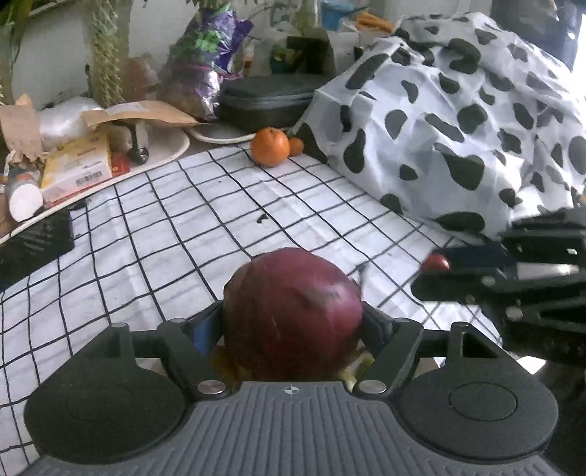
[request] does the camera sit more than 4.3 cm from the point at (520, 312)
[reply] yes
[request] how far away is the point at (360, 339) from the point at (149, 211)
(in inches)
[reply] approximately 10.2 in
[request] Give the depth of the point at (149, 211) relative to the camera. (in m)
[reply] approximately 0.274 m
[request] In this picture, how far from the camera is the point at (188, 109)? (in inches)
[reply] approximately 14.4 in
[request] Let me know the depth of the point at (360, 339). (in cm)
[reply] approximately 11.3 cm
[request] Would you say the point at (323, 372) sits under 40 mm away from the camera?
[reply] no
